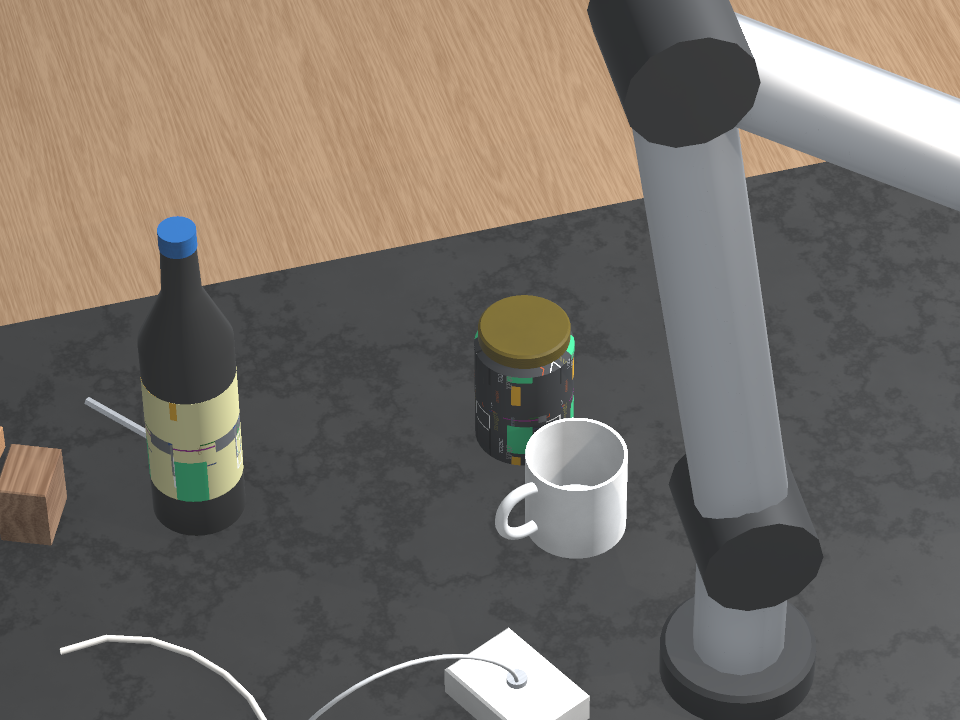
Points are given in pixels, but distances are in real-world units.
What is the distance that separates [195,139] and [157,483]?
161.1cm

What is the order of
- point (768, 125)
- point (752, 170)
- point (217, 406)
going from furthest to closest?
point (752, 170)
point (217, 406)
point (768, 125)

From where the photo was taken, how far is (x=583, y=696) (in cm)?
297.7

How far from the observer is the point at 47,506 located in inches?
122.25

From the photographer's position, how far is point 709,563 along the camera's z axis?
2863 mm

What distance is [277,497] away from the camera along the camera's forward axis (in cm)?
317.3

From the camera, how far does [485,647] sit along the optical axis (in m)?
3.014

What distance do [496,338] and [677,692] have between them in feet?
1.092

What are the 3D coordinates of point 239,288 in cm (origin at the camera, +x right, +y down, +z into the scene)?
(-20.8, -6.2, 335.4)

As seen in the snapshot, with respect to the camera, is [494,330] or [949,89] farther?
[949,89]

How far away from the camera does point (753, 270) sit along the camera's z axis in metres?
2.708

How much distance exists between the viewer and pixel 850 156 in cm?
259.3

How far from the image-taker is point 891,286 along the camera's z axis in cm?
334.9

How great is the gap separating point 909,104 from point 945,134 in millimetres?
32

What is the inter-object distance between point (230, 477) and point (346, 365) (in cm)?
21.0

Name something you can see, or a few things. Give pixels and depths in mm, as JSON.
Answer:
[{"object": "block", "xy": [31, 494], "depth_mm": 3097}, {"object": "mug", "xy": [571, 489], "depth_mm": 3068}]

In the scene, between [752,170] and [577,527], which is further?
[752,170]

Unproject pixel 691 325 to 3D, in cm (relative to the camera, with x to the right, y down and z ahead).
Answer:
(14.9, -2.4, 272.0)
